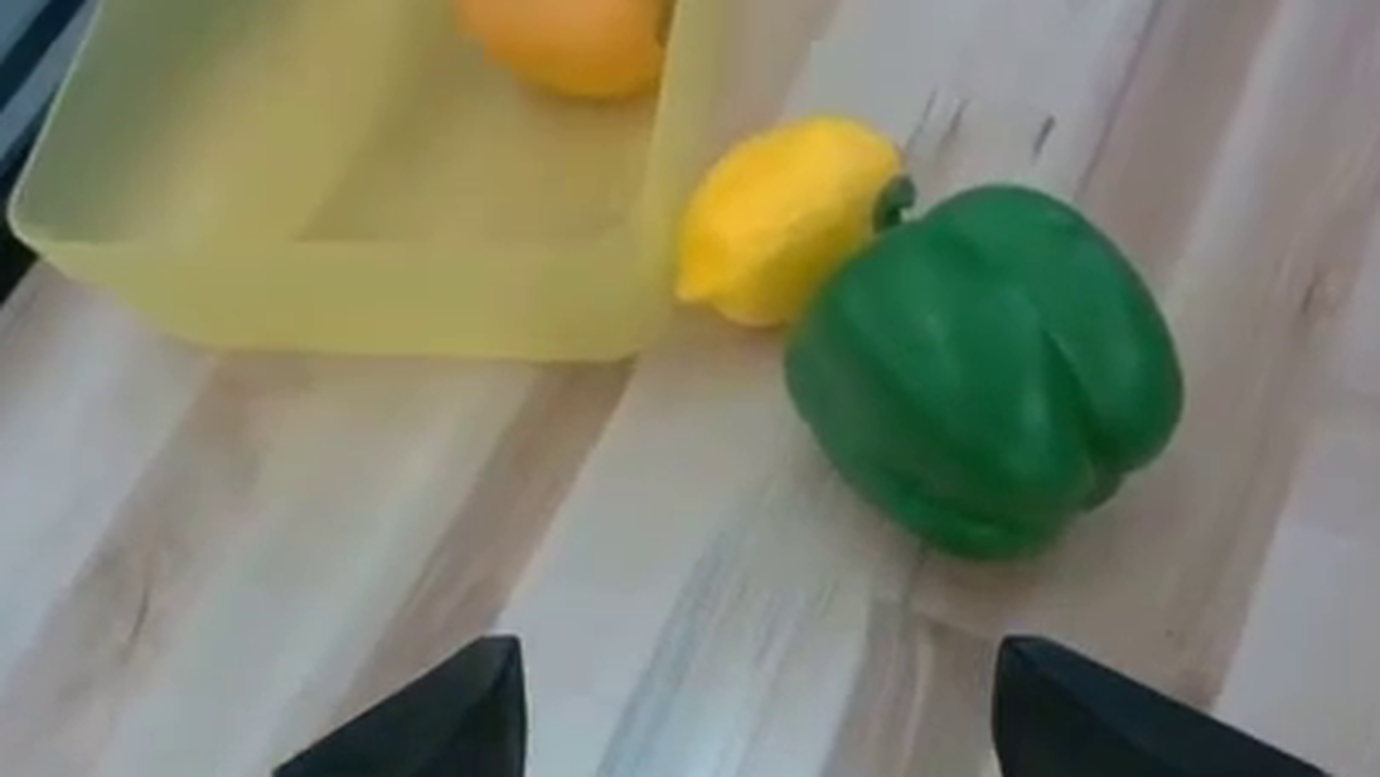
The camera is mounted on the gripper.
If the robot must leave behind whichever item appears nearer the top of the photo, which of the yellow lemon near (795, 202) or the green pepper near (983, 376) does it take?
the green pepper
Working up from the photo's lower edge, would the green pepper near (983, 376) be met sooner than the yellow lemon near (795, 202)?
yes
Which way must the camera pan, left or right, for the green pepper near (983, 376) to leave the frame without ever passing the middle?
left
